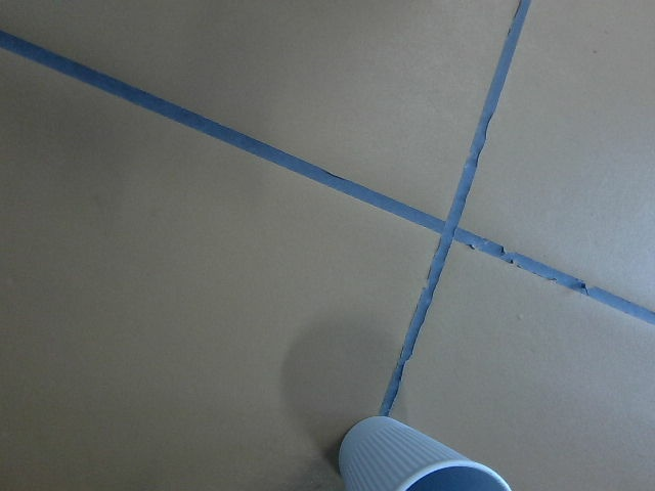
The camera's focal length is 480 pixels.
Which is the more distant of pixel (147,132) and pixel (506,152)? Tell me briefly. Farther: pixel (506,152)
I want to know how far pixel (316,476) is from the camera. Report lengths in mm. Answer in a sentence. It's roughly 332 mm from the lens.
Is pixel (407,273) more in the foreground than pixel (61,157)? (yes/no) no
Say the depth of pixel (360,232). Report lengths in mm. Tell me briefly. 339 mm.
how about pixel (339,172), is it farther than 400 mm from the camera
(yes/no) no
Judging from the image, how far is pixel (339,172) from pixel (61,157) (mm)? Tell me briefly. Roughly 177 mm.
